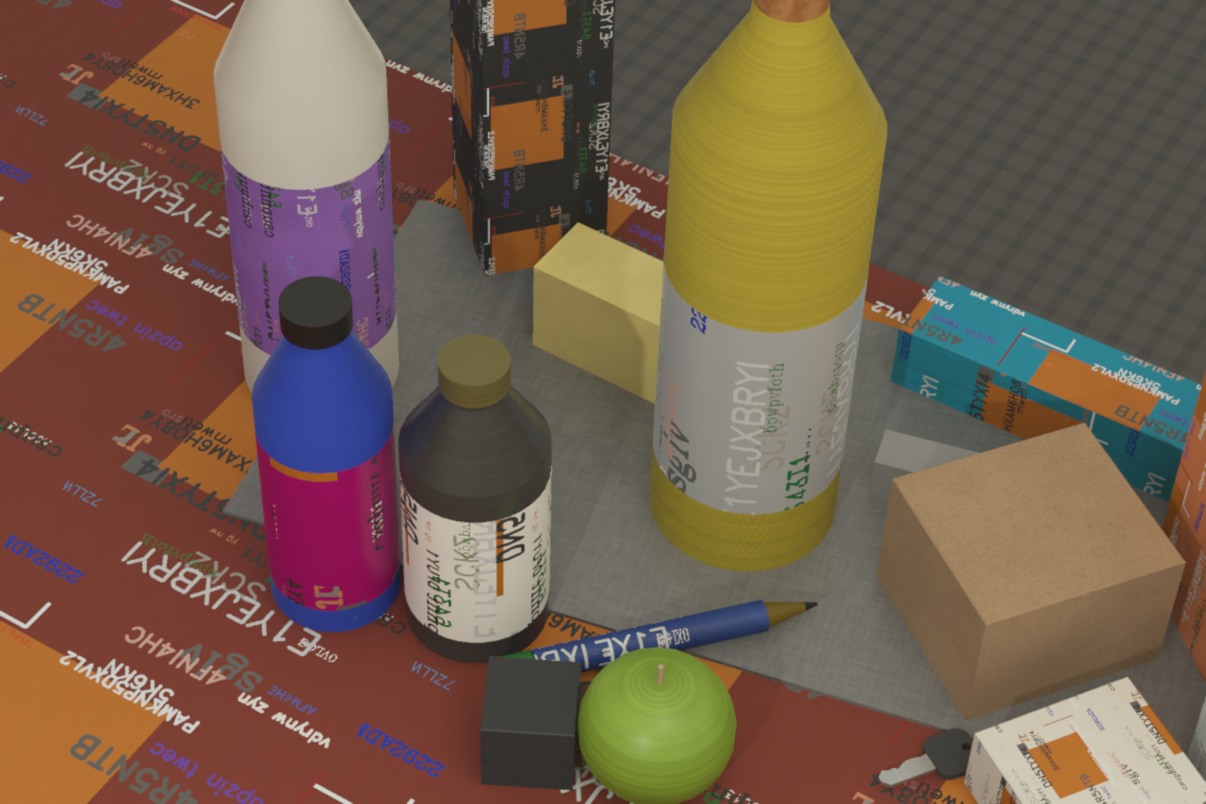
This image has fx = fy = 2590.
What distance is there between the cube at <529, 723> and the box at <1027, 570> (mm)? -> 223 mm
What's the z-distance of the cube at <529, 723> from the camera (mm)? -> 1084 mm
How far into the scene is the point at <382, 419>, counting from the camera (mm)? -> 1086 mm
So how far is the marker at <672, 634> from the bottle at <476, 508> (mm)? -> 125 mm
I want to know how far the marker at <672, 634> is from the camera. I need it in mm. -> 1149 mm
